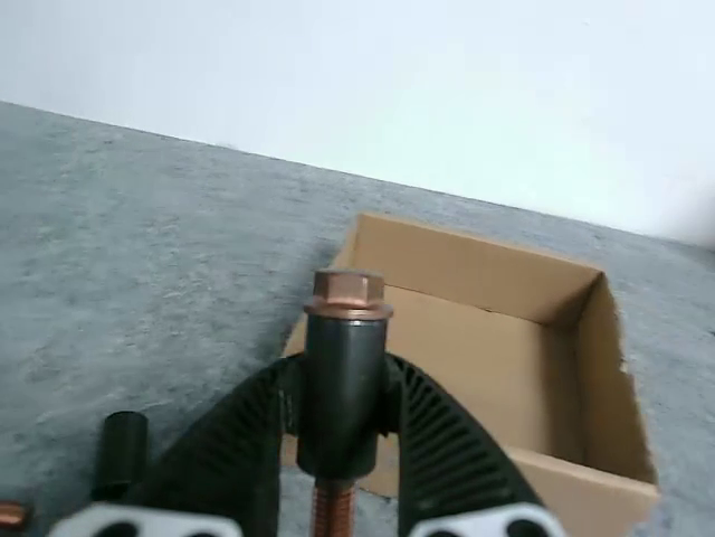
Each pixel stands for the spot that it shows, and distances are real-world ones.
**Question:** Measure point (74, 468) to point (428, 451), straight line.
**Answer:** 17.7 centimetres

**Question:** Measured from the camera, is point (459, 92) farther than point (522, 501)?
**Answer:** yes

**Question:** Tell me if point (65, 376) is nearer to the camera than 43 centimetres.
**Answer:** yes

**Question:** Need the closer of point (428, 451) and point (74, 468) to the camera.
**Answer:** point (428, 451)

